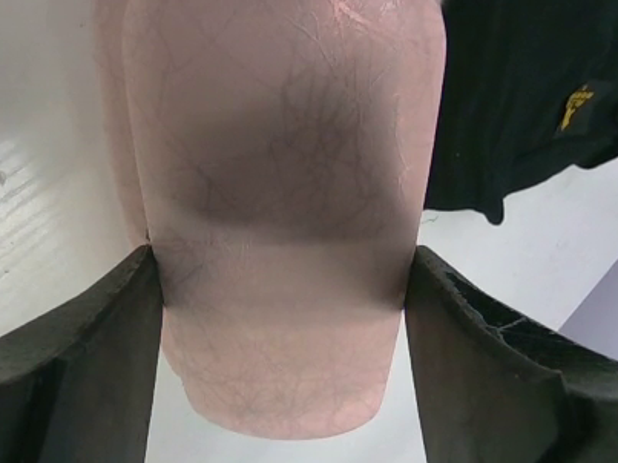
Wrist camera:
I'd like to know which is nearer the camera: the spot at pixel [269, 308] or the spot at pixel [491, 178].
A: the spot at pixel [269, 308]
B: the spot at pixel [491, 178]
A: the spot at pixel [269, 308]
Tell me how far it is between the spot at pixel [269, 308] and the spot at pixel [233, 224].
2 cm
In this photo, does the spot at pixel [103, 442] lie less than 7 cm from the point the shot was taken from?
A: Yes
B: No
B: No
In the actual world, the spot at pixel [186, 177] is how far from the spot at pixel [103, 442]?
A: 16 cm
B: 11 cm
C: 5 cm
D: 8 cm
C: 5 cm
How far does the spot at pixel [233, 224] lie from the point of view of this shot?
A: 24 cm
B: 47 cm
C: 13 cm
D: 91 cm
C: 13 cm
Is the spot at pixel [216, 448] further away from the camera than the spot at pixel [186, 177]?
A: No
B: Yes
B: Yes
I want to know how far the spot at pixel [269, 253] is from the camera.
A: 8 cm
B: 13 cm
B: 13 cm
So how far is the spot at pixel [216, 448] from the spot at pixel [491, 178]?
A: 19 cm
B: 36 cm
A: 19 cm
